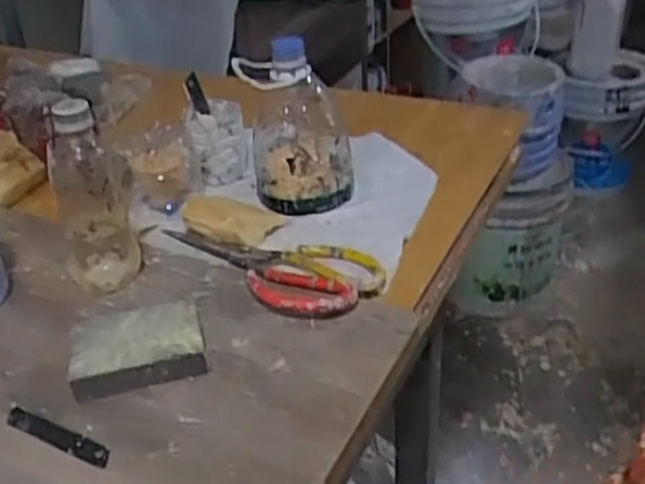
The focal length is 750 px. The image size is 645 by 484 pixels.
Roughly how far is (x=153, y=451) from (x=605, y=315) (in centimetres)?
157.1

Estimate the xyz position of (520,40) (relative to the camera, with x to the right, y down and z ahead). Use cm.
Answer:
(45.0, -45.8, 172.5)

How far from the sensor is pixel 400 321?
610mm

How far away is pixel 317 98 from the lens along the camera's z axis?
2.441 feet

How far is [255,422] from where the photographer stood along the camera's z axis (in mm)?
512

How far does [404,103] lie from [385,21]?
1485 mm

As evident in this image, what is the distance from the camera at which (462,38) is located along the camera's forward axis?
1596 mm

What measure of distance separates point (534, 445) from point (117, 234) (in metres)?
1.194

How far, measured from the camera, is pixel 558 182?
1.682 m

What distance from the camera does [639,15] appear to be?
243.7cm

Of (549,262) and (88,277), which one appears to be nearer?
(88,277)

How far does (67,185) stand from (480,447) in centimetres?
118.2

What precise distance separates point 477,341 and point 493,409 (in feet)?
0.825

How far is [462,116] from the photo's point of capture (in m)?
0.907

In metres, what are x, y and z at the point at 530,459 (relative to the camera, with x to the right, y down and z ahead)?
(0.411, 0.430, 1.503)

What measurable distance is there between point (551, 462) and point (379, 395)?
1.076 meters

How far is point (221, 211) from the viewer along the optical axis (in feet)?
2.275

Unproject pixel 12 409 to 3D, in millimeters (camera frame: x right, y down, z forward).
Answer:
(-224, 121, 527)

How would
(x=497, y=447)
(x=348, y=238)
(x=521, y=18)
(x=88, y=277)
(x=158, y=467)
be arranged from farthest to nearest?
(x=521, y=18), (x=497, y=447), (x=348, y=238), (x=88, y=277), (x=158, y=467)

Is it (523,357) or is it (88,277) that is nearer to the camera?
(88,277)

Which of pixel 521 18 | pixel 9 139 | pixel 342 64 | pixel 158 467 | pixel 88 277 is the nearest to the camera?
pixel 158 467

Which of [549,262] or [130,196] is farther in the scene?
[549,262]

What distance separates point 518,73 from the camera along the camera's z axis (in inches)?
65.89
